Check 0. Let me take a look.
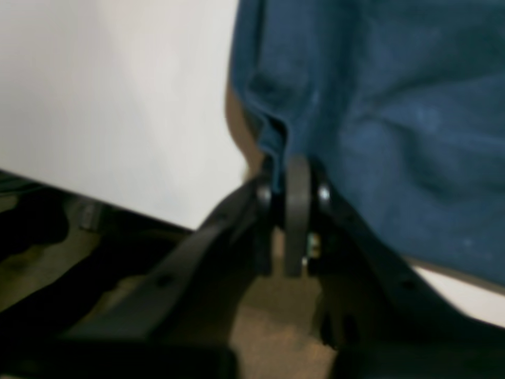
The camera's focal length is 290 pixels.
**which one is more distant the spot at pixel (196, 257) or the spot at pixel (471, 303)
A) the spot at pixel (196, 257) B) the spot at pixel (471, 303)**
B) the spot at pixel (471, 303)

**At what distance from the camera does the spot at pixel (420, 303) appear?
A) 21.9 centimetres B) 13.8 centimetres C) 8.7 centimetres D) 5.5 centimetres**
D) 5.5 centimetres

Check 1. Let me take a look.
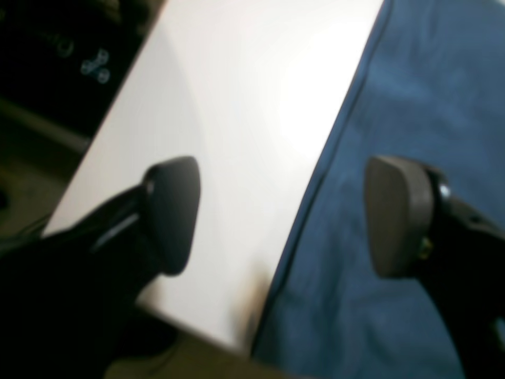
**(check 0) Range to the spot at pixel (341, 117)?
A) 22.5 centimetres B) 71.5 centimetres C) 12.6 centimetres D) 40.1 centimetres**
C) 12.6 centimetres

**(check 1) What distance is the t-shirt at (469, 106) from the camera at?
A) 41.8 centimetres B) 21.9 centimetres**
B) 21.9 centimetres

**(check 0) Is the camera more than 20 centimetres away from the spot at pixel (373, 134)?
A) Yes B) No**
B) No

